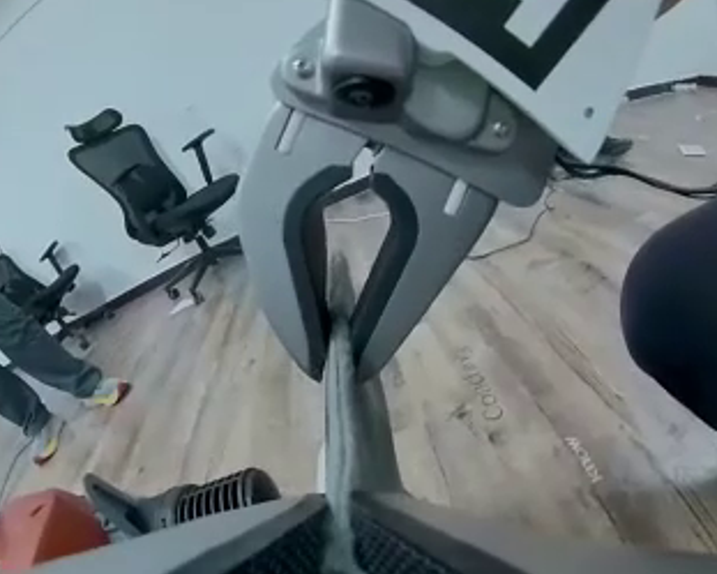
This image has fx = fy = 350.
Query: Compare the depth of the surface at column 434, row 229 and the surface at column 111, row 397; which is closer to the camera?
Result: the surface at column 434, row 229
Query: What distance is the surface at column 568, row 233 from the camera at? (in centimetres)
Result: approx. 103.7 cm
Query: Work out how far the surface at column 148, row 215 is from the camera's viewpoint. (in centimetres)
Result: approx. 189.4 cm
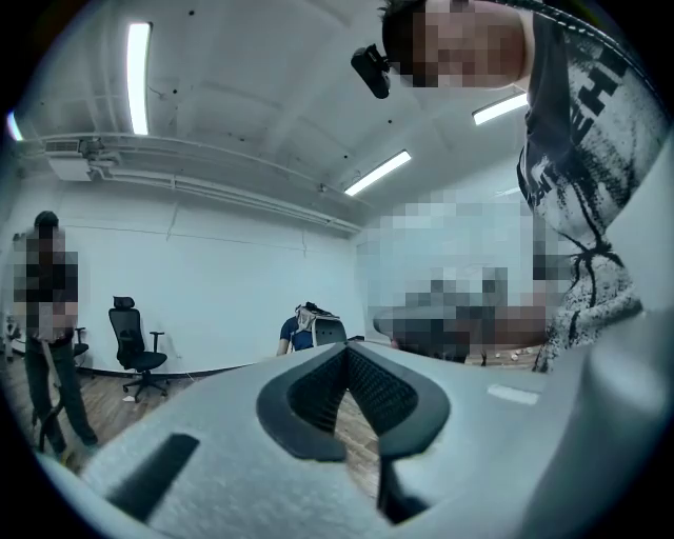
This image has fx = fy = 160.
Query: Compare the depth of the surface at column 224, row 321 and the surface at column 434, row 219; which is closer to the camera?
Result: the surface at column 224, row 321
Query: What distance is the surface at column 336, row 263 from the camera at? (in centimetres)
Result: approx. 401.4 cm
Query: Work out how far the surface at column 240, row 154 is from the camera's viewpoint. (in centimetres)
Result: approx. 176.7 cm
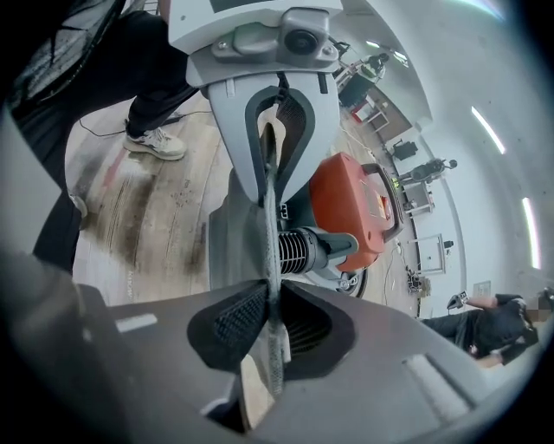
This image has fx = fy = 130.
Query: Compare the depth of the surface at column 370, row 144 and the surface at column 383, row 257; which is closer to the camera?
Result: the surface at column 383, row 257
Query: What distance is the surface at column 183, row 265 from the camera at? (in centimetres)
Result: approx. 39.3 cm
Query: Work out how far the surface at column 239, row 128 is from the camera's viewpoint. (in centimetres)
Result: approx. 8.1 cm
